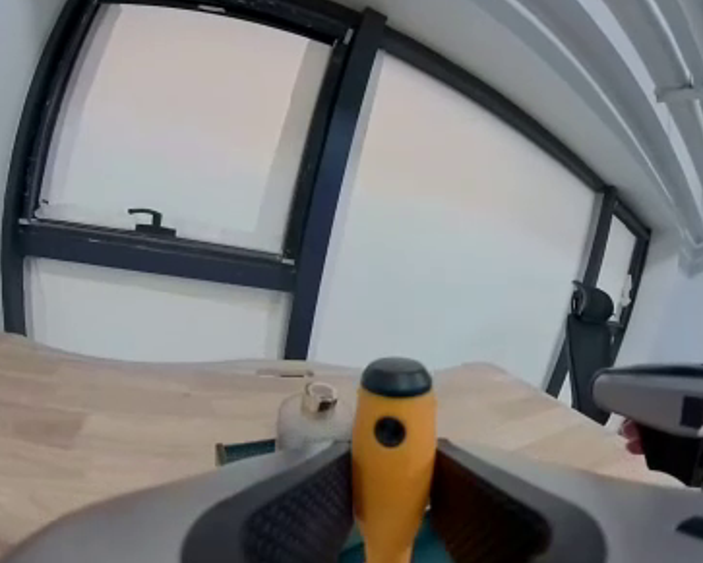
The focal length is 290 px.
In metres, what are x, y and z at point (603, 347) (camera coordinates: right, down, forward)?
(1.011, 0.254, 0.916)

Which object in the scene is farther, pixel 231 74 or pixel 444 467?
pixel 231 74

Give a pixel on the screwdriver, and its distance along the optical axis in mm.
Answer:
(396,465), 86 mm

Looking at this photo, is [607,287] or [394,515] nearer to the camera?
[394,515]

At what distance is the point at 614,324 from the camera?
1.689 meters

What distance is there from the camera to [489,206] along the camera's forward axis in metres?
1.091

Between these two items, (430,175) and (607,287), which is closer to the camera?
(430,175)

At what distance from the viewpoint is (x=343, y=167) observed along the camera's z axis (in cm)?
78.9

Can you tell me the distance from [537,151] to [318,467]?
59.31 inches

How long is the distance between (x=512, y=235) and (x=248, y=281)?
107.2 cm

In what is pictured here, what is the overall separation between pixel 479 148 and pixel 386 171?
422mm

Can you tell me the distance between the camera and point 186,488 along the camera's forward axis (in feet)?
0.205

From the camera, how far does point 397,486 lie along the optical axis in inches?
3.39

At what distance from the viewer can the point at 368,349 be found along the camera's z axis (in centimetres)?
103.0

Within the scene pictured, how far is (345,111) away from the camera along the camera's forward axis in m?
0.757

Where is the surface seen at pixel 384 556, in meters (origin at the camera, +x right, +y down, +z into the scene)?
(0.011, 0.113, 0.091)

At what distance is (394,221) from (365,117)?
349mm

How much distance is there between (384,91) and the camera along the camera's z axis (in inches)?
33.95
